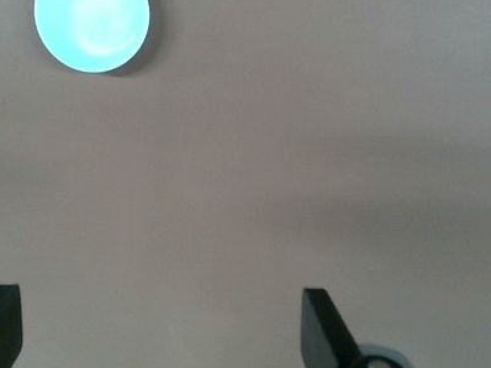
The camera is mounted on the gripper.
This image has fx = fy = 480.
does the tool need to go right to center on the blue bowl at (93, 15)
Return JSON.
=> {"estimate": false}
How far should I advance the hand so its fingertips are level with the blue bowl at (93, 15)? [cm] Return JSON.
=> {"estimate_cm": 38.3}
